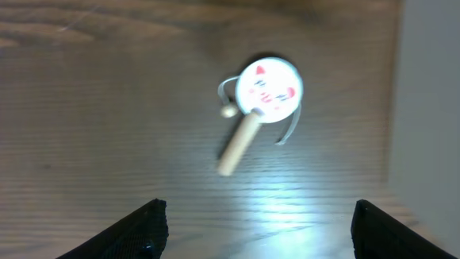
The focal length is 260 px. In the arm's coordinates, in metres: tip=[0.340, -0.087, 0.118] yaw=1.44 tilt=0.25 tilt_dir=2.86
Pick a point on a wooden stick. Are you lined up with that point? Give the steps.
Wooden stick: at (239, 144)
Spot straight below the gripper: (250, 134)
Error right in the picture ≈ -0.009 m
Error up in the picture ≈ -0.009 m
Picture right, in the arm's axes = (cos(yaw), sin(yaw)) = (cos(1.44), sin(1.44)) = (0.130, 0.991)
Picture up, in the arm's axes = (-sin(yaw), cos(yaw)) = (-0.991, 0.130)
Move = error right × picture right + error up × picture up = -0.009 × (0.130, 0.991) + (-0.009) × (-0.991, 0.130) = (0.008, -0.010) m
Goal = tip + move = (0.340, -0.087) + (0.008, -0.010) = (0.348, -0.097) m
Distance to move = √(0.008² + (-0.010)²) = 0.013 m
Lined up (within 0.02 m)? 0.013 < 0.02, so yes
